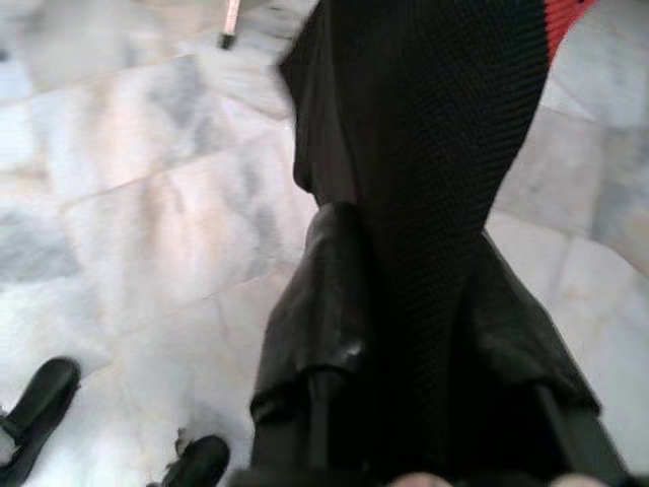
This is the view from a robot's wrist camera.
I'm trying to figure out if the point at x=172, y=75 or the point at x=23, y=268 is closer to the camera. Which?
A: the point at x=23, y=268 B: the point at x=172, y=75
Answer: A
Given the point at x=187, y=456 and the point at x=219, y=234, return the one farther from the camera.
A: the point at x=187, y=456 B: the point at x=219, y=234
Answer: B
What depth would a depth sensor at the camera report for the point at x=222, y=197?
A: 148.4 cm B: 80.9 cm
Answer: B
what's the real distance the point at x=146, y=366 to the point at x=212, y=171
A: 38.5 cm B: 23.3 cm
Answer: A
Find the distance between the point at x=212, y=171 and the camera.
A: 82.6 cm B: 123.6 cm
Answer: A
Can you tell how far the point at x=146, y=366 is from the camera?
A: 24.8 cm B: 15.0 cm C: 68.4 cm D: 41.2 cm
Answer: C
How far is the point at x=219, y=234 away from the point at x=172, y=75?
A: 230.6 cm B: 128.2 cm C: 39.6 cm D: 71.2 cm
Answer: C
